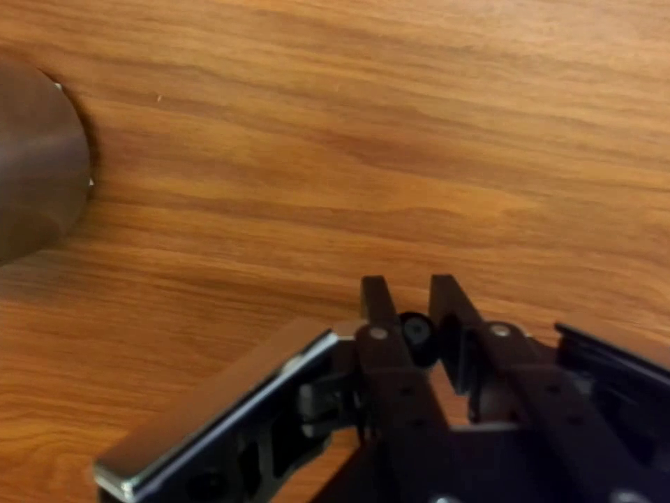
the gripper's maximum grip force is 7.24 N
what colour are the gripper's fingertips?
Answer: black
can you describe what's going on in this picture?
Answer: a dark mechanical gripper reaches in from the bottom of the frame over a wood-grain surface. at the left edge there's part of a rounded, greyish-brown metallic-looking object, cut off by the frame. the rest of the surface is mostly empty.
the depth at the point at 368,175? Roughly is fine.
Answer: 9 in
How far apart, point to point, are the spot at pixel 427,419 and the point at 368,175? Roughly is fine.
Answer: 6 in
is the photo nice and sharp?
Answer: not really, it's a bit soft and blurry, especially on the nearest gripper parts.
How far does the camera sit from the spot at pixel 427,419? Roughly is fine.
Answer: 4 in
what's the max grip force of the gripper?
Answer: 7.24 N
